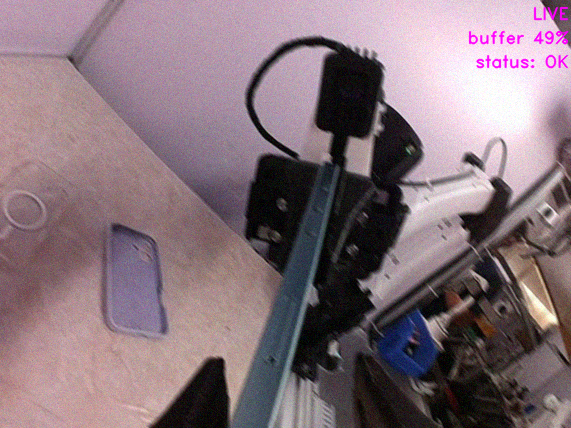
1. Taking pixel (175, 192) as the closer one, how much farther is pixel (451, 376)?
Around 232.6 centimeters
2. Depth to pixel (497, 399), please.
Around 227.5 centimeters
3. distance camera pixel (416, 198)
Around 34.3 centimeters
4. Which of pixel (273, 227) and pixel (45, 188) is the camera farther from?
Pixel (45, 188)
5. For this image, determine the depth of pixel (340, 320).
Around 47.5 centimeters
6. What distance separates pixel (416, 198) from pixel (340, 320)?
Around 23.7 centimeters
